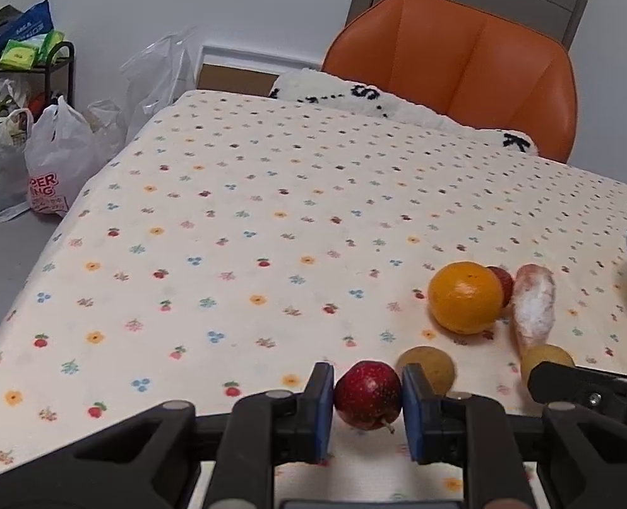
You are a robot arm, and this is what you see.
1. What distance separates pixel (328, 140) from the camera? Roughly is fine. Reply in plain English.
The z-distance from the camera to pixel (328, 140) is 43 cm.
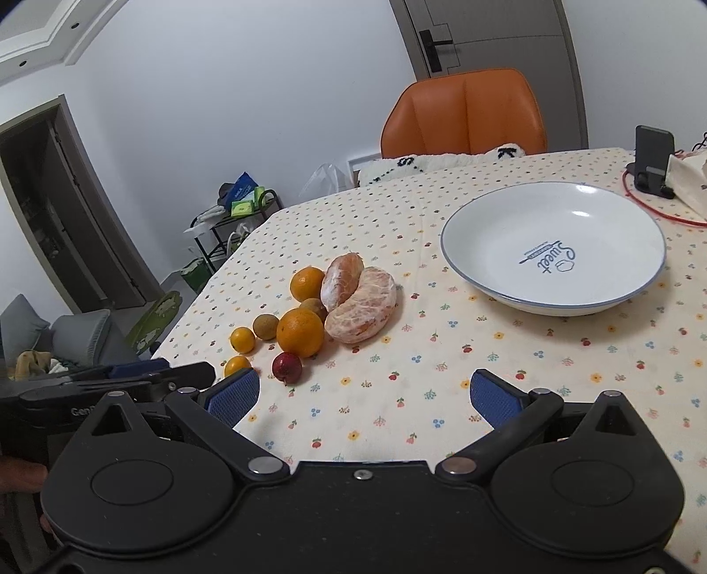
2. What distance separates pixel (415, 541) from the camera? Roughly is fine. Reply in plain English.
The z-distance from the camera to pixel (415, 541) is 4 cm.
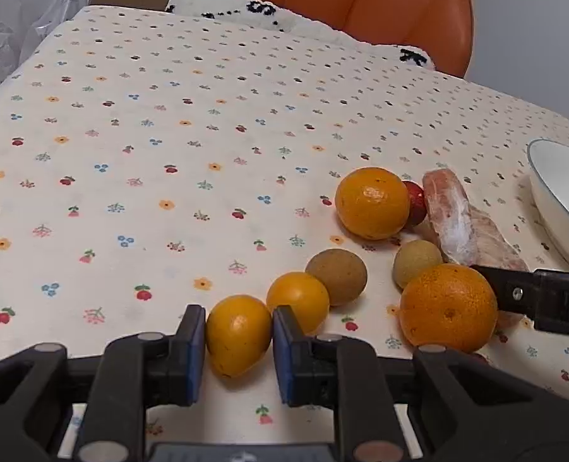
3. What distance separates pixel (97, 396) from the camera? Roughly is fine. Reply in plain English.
The z-distance from the camera to pixel (97, 396) is 8 cm.
